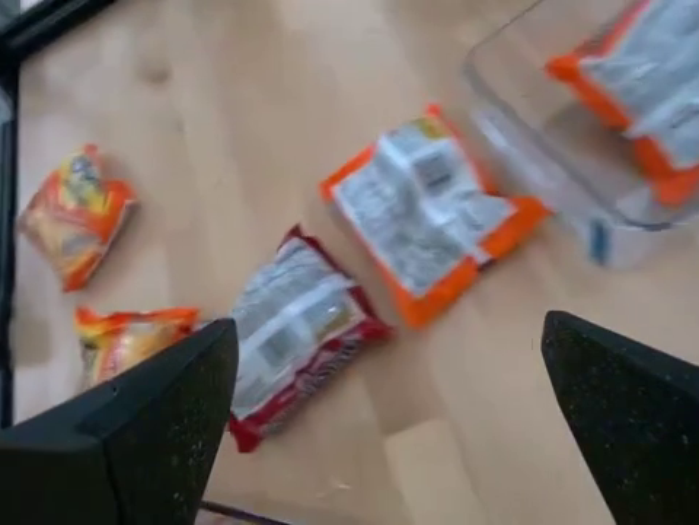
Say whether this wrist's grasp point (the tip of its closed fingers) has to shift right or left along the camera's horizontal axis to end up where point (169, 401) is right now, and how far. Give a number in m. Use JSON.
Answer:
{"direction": "left", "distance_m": 0.039}

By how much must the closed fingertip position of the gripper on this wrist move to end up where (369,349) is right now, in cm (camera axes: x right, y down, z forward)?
(0.4, 4.5, 23.4)

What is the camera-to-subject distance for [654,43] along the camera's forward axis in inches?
11.42

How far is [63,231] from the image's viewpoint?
1.486ft

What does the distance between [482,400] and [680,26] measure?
0.854 feet

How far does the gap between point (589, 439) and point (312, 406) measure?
27.1cm

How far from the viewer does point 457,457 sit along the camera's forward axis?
29.7 centimetres

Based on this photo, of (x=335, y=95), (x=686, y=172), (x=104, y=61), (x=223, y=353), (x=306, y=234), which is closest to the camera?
(x=223, y=353)

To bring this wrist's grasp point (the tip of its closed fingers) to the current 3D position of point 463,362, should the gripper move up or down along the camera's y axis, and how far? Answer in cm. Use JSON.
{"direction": "down", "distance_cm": 4.9}

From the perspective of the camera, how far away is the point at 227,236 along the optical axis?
42.6 cm

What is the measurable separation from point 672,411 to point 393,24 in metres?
0.465

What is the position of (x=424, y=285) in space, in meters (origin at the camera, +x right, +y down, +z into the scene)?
(0.052, 0.016, 0.326)

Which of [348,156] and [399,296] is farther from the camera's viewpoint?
[348,156]

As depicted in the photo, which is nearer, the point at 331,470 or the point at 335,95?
the point at 331,470

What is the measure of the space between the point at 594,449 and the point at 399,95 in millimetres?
382

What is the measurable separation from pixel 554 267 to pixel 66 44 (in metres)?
0.708

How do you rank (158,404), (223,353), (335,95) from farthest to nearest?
(335,95) > (223,353) > (158,404)

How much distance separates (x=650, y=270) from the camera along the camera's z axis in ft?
0.985

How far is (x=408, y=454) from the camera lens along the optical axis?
0.308 metres

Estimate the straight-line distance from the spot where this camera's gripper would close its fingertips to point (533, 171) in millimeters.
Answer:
220

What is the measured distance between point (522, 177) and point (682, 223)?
0.105m

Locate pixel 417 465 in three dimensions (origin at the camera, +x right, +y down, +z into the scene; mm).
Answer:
(44, 131, 303)

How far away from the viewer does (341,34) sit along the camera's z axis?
1.568 feet

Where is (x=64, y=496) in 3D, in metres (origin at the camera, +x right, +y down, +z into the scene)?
(-0.032, 0.027, 0.053)

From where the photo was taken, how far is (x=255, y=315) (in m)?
0.330

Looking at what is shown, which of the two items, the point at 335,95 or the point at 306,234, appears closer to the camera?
the point at 306,234

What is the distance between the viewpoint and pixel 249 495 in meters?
0.332
